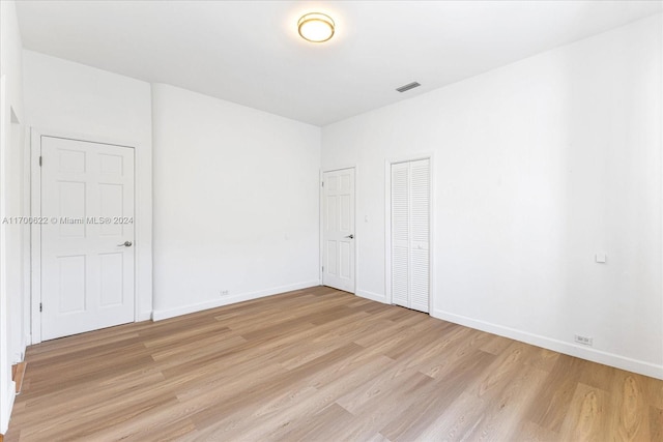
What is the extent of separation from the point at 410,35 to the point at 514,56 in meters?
1.21

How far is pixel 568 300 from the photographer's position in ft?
9.16

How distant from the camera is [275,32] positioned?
262cm

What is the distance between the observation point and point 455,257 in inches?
142

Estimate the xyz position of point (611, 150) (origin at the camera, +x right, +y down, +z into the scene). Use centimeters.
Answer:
(247, -62, 256)

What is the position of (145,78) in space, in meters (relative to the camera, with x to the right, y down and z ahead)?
(-2.26, -1.73, 3.53)

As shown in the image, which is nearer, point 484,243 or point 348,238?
point 484,243

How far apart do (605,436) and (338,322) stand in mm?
2420

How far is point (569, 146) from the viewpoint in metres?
2.78

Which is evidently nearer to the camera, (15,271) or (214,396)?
(214,396)

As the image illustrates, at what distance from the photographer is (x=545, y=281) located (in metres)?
2.92

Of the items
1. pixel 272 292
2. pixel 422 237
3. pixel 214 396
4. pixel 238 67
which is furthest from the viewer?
pixel 272 292

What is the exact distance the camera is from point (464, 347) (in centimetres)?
293

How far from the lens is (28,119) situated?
2.97 meters

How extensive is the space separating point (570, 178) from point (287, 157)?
12.6 ft

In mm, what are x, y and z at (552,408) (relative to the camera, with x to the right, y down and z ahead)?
(1523, 1291, 2002)

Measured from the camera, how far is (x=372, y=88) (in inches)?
148

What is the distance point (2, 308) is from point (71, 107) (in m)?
2.45

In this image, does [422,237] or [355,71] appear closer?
[355,71]

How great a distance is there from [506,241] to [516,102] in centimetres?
149

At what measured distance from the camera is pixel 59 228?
3131mm

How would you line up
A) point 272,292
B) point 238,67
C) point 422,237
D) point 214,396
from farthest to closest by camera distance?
point 272,292
point 422,237
point 238,67
point 214,396

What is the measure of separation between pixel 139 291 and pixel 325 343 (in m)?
2.43
